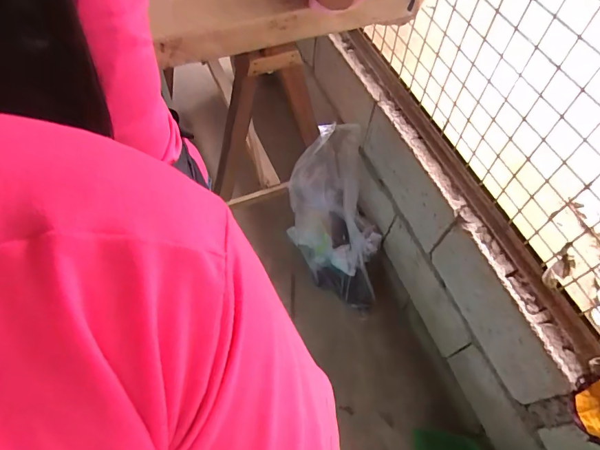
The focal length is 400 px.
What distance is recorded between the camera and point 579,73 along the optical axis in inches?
24.35

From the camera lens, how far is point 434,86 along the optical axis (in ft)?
3.16

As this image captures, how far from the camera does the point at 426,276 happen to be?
1117mm

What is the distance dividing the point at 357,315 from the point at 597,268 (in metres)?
0.73

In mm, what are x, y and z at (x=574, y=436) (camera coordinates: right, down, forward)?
(538, 415, 782)

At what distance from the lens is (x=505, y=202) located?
2.833ft

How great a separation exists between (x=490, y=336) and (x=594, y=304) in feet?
0.79

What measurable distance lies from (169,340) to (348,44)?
1.22 m

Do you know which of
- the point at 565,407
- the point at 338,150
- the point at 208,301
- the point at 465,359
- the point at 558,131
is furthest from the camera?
the point at 338,150

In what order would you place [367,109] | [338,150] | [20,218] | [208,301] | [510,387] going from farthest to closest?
[338,150], [367,109], [510,387], [208,301], [20,218]

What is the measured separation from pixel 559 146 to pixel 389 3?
426mm

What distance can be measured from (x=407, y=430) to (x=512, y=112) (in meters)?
0.89

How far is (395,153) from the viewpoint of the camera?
1.12 meters

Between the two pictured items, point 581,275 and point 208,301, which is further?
point 581,275

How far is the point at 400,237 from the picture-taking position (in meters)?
1.20

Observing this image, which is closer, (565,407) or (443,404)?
(565,407)

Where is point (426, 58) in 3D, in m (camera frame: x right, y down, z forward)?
(0.302, -0.398, 0.955)

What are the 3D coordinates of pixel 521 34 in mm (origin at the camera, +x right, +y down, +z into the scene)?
(385, -332, 693)

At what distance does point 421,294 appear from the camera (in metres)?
1.16

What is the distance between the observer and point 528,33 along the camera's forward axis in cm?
67.8

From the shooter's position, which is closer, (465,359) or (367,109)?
(465,359)

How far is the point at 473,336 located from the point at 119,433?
999mm

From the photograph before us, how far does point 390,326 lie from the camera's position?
1.31 m
